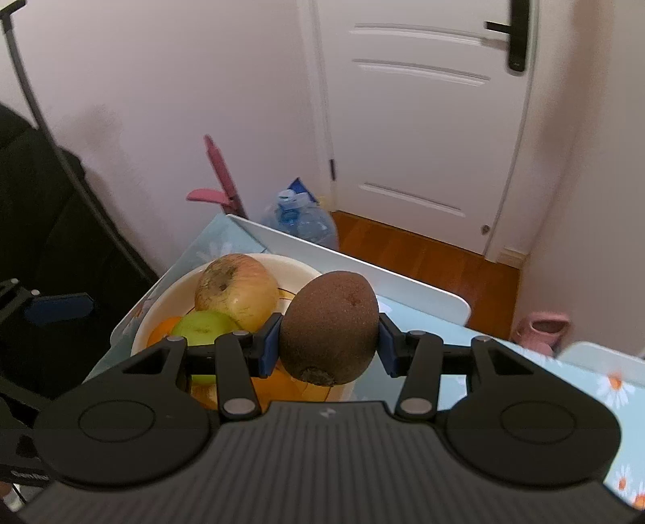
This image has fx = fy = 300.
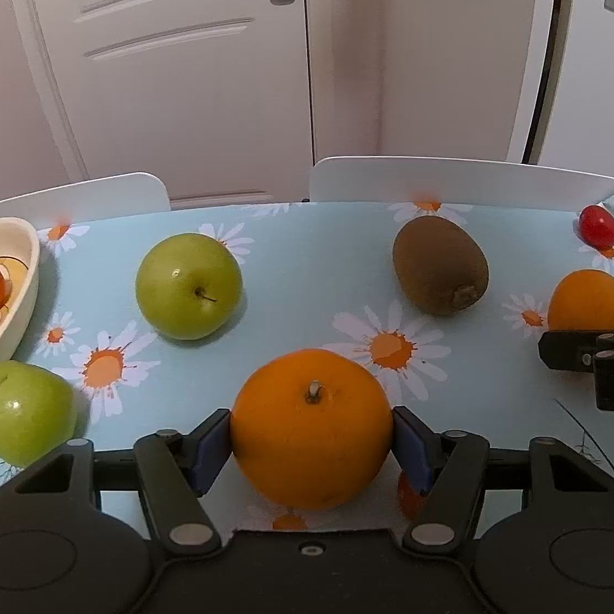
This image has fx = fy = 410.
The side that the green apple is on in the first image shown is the left.
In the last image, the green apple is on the left.
